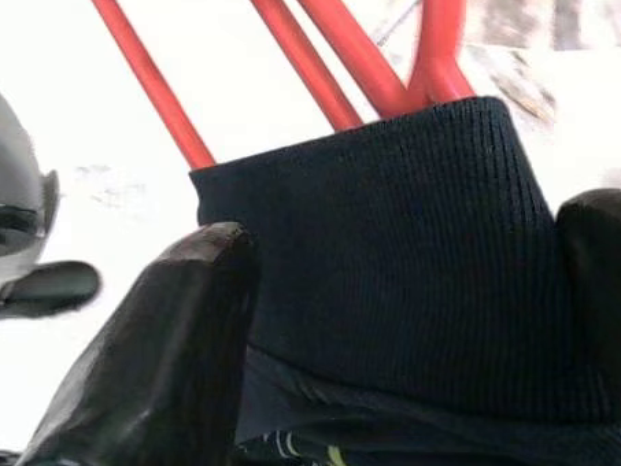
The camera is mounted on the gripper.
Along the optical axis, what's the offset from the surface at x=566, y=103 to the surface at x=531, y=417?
-91.8 centimeters
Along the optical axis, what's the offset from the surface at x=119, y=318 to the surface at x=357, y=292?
3.8 centimeters
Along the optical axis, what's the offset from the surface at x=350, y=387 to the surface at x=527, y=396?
-2.2 centimeters
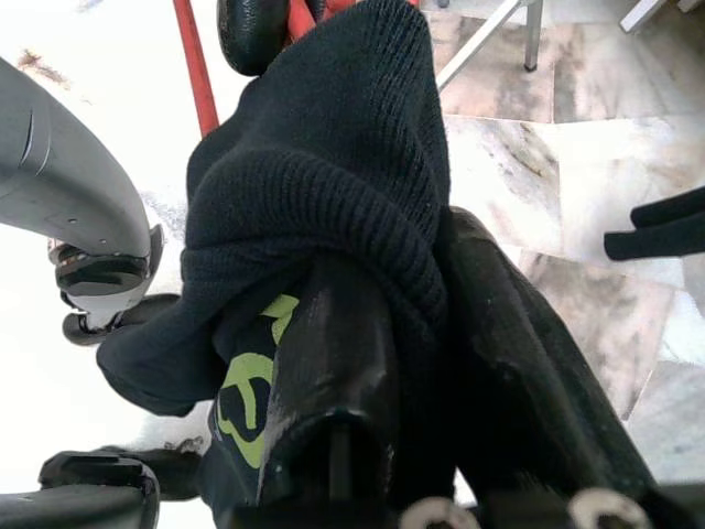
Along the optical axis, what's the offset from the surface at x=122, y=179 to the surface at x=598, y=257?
61.1 centimeters
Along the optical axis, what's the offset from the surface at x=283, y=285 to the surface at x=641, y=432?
76.3 centimeters
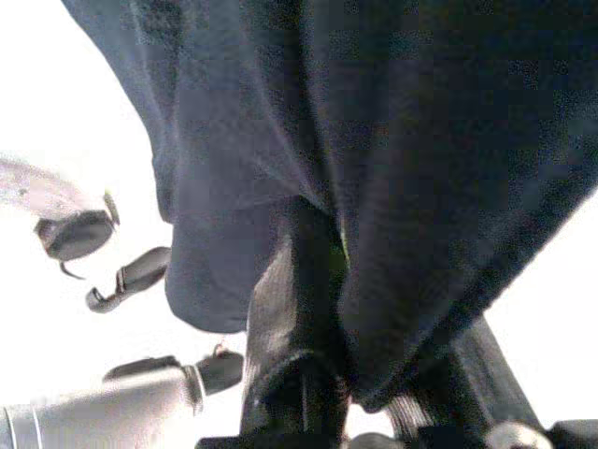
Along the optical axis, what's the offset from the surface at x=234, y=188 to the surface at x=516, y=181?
-3.2 centimeters
